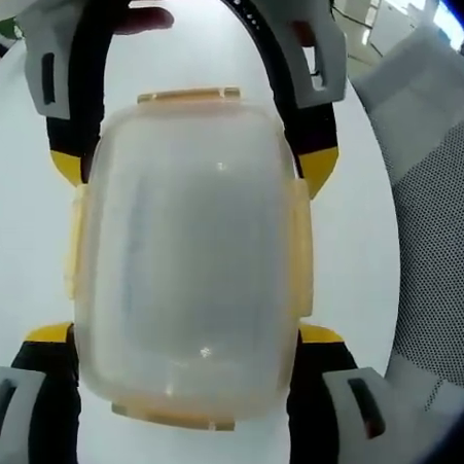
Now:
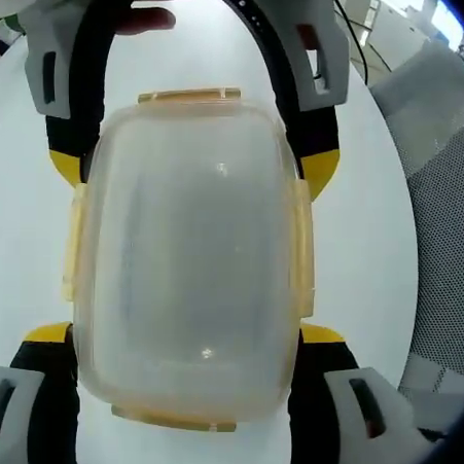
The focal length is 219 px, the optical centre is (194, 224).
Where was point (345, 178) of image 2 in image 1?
hidden
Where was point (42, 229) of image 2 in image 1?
[25, 228]
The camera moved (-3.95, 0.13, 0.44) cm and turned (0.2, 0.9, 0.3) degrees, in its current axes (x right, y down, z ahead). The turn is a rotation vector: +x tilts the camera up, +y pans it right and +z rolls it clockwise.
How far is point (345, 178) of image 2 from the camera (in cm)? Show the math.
In image 1: hidden, so can't triangulate
Estimated depth ≈ 16.4 cm
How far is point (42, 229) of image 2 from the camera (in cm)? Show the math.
In image 1: (25, 228)
Lens distortion: too large to triangulate
Estimated depth ≈ 19.0 cm
